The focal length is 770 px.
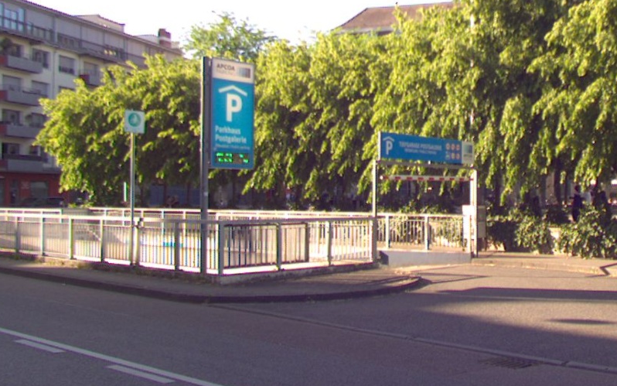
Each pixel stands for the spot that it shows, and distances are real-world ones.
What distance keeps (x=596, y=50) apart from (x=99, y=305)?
1154 cm

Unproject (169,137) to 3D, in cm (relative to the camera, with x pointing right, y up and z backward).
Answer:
(-573, 231, -3359)

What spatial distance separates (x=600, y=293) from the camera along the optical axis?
12108 mm

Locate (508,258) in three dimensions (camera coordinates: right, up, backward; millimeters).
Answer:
(5101, -1619, -19181)

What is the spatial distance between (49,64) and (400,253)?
60377 mm

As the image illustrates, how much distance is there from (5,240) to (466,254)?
11.8 metres

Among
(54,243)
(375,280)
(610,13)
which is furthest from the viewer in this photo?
(54,243)

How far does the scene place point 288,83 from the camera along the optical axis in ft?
94.1

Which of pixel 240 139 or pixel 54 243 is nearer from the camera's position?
pixel 240 139

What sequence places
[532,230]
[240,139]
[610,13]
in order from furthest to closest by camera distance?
[532,230], [610,13], [240,139]

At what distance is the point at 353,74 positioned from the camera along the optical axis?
1042 inches

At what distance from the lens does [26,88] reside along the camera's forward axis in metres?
71.2

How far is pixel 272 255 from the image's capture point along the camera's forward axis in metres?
14.4

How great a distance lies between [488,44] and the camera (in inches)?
784

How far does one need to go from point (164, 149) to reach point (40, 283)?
721 inches

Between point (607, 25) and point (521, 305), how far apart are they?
8813 mm

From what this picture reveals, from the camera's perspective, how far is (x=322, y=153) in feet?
90.2

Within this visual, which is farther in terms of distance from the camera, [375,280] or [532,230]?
[532,230]

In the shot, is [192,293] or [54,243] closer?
[192,293]

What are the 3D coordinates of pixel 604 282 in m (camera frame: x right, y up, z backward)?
(5.35, -1.59, -13.43)

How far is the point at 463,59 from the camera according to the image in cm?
1946

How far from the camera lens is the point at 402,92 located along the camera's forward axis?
2351cm

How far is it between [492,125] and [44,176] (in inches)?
2361
